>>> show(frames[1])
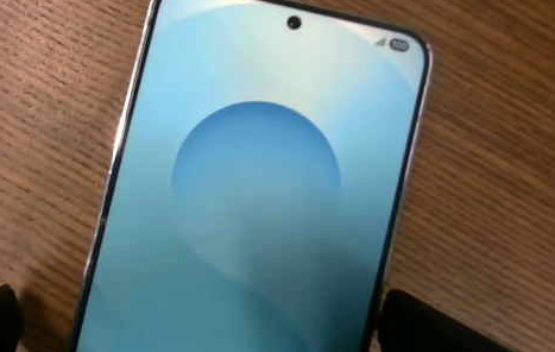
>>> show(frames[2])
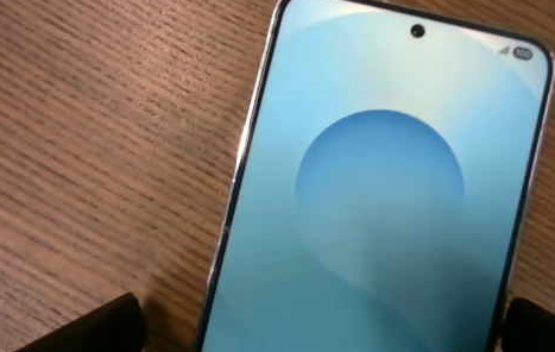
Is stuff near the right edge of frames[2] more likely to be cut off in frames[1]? no
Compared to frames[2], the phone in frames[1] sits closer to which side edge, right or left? left
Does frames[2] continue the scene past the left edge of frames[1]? yes
